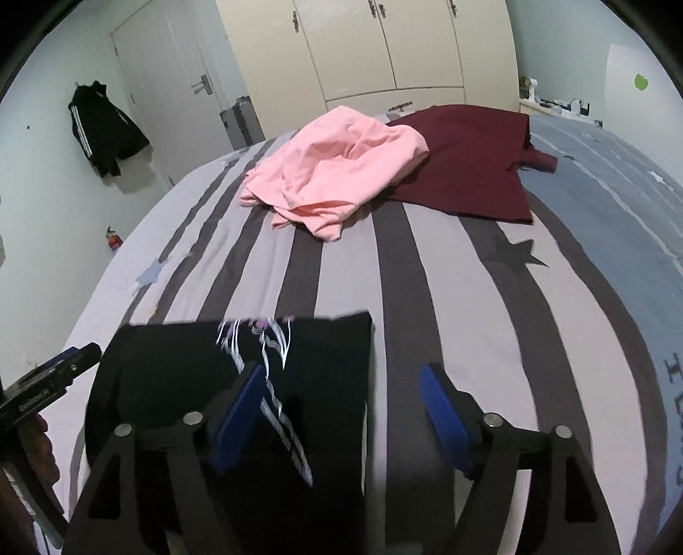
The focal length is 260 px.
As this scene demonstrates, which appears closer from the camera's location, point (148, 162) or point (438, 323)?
point (438, 323)

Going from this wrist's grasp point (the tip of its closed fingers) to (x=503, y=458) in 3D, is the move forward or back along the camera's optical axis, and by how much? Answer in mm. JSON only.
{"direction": "back", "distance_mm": 79}

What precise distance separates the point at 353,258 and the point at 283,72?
4.585 feet

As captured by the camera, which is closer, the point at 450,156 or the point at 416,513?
the point at 416,513

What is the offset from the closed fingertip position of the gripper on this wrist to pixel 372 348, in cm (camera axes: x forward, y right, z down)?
(5.7, 2.3, 0.0)

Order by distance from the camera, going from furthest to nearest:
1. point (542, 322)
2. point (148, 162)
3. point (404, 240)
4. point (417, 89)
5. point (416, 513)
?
point (148, 162) > point (417, 89) > point (404, 240) > point (542, 322) > point (416, 513)

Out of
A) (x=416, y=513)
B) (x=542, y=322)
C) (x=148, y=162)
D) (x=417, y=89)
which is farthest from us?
(x=148, y=162)

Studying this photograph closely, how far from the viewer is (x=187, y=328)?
0.205 meters

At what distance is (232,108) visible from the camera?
1.213m

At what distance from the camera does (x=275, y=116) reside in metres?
1.189

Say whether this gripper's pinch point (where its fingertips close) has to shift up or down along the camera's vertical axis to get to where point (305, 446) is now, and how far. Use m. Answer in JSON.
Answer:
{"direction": "down", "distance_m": 0.045}

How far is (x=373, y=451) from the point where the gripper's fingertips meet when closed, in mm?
58

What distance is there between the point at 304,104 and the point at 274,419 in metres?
1.515

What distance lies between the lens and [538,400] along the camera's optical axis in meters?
0.126

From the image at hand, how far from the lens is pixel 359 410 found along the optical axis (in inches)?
5.49

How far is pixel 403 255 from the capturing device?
24.3 cm

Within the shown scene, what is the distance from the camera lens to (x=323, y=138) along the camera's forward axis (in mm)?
362

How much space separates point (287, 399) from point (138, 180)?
2.487 meters

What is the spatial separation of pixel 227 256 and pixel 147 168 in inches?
93.13

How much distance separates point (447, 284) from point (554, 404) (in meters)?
0.130

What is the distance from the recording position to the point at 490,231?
0.236m

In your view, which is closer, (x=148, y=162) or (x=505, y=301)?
(x=505, y=301)

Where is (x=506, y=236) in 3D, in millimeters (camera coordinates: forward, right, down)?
(226, 171, -63)

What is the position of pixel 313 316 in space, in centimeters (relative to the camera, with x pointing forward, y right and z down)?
(21.7, -2.1, 1.5)

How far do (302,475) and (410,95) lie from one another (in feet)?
5.288

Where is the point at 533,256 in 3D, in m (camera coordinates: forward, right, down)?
(0.200, 0.184, -0.039)

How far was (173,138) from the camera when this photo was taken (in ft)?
5.349
